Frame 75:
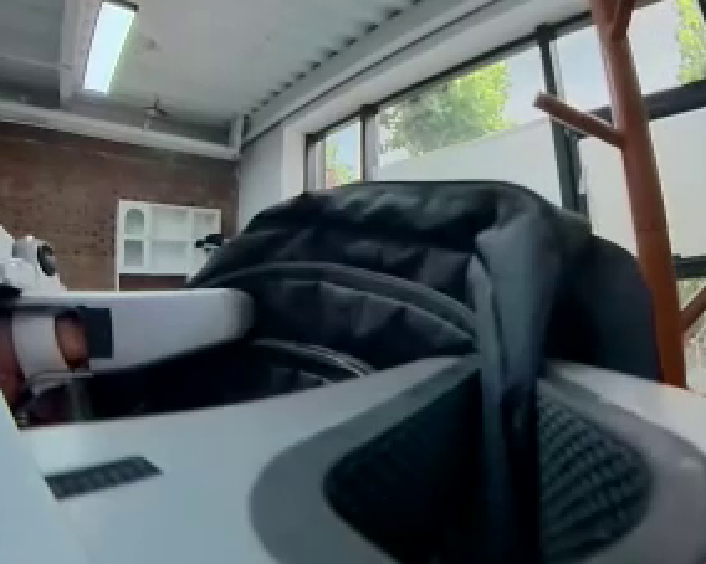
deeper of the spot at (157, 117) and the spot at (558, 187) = The spot at (157, 117).
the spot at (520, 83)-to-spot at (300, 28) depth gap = 1.7 feet.
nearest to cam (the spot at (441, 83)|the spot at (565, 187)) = The spot at (565, 187).
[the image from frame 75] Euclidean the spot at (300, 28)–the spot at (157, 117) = 7.1 feet.
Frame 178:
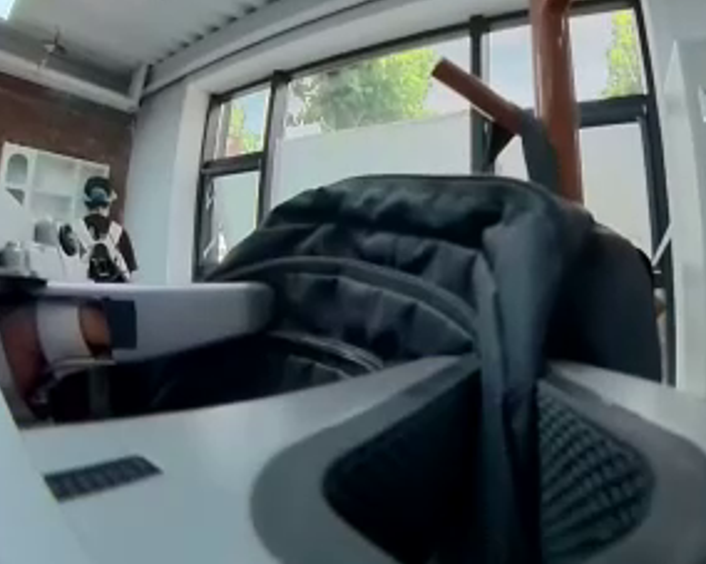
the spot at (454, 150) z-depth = 6.4 feet.
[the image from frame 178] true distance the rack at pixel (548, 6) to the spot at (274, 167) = 9.4 feet.
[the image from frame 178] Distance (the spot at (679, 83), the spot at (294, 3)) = 7.8 feet.
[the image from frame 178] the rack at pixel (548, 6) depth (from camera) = 0.6 feet.
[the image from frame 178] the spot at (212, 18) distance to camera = 8.4 feet.
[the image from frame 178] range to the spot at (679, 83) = 2.3 feet.
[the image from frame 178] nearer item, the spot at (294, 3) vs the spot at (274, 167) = The spot at (294, 3).
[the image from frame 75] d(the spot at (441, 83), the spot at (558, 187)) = 4.0 feet.
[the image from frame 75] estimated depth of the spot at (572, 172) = 5.5 feet.
